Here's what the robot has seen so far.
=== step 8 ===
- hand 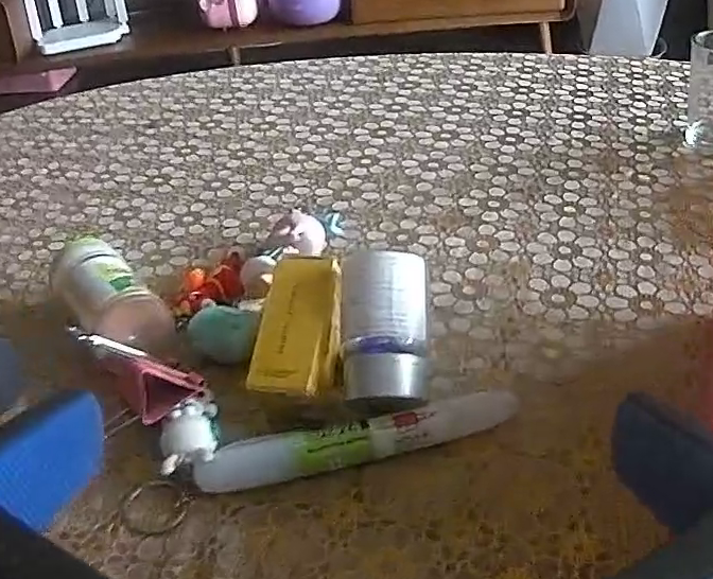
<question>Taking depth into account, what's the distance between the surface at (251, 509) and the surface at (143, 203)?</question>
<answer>0.286 m</answer>
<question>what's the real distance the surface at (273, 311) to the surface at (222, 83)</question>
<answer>0.405 m</answer>
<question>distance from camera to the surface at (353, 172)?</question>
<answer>0.550 m</answer>
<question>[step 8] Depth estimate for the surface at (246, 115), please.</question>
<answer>0.642 m</answer>
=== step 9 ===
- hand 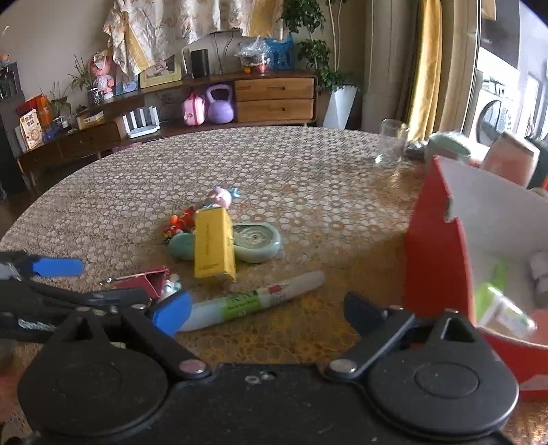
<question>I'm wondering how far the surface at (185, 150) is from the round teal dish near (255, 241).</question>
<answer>0.327 m</answer>
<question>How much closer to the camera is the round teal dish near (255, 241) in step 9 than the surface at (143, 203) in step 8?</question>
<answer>0.272 m</answer>
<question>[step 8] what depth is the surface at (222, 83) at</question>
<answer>0.706 m</answer>
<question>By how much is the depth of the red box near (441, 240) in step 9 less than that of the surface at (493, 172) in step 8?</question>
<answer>0.370 m</answer>
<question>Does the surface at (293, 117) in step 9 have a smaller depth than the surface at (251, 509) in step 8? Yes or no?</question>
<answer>No</answer>
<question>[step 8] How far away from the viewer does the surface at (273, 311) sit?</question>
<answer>0.363 m</answer>
